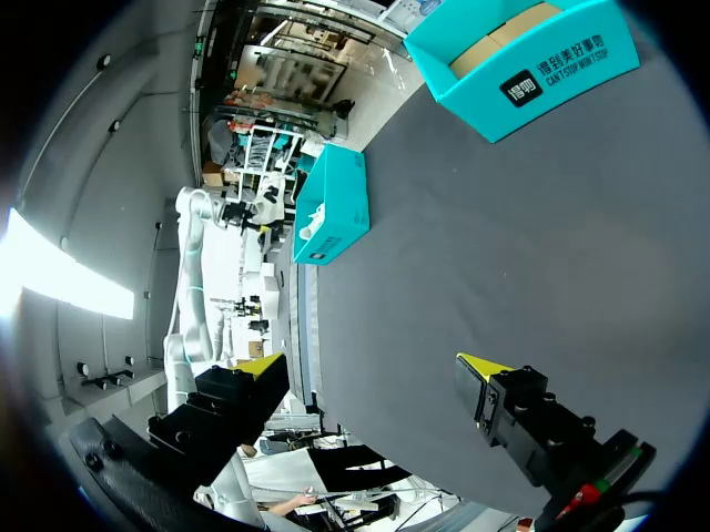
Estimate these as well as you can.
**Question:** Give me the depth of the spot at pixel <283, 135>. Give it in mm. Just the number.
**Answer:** 2923

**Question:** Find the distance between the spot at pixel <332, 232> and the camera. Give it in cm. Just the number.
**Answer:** 65.6

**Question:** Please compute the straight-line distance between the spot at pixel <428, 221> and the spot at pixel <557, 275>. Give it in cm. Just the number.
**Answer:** 27.8

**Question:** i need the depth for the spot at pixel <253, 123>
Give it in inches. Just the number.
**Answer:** 98.3

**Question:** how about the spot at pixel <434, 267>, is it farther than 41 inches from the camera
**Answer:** No

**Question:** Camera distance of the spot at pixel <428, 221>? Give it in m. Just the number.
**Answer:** 0.455

